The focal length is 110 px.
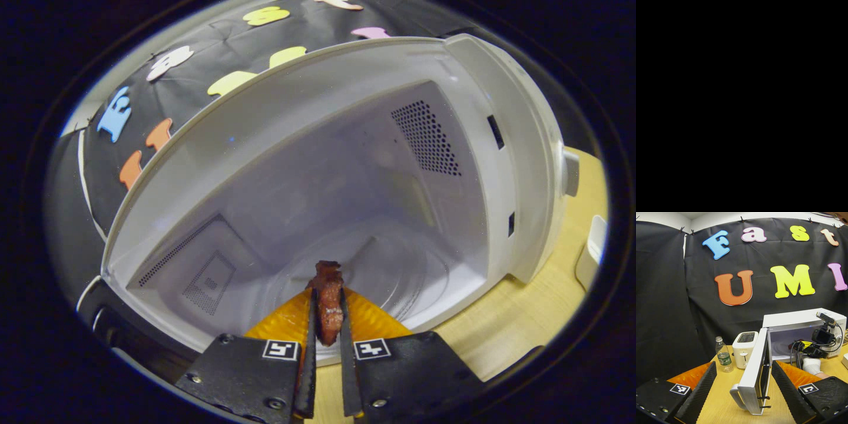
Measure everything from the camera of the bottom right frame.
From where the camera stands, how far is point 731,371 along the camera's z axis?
0.498 metres

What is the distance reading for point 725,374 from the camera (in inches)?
18.85

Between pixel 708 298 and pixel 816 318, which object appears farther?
pixel 708 298

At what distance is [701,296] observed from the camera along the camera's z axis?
83.3 cm

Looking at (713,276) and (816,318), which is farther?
(713,276)

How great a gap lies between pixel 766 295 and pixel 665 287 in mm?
760

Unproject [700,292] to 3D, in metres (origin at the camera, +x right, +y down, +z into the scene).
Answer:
(-0.335, -0.231, 0.829)

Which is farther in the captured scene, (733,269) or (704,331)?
(704,331)

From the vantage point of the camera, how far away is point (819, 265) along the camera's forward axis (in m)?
0.693

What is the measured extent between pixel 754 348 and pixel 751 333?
335 mm

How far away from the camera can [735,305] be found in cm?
84.0

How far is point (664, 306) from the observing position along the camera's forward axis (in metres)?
0.658

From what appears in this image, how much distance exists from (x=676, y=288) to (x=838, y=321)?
102.4cm

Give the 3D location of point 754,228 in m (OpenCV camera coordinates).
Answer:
(0.097, -0.917, 0.706)

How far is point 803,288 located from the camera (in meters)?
0.762

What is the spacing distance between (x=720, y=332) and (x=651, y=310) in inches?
22.39

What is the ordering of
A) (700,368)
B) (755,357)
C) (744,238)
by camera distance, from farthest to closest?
(744,238), (755,357), (700,368)

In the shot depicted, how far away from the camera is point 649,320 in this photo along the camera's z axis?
564 mm

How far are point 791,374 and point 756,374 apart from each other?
3.55 inches

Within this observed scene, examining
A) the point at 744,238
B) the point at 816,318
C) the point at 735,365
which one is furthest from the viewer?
the point at 744,238

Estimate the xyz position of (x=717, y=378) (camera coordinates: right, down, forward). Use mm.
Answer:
(-115, 322, 445)

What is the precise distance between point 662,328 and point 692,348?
308 millimetres

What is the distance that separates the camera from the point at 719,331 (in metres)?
0.892
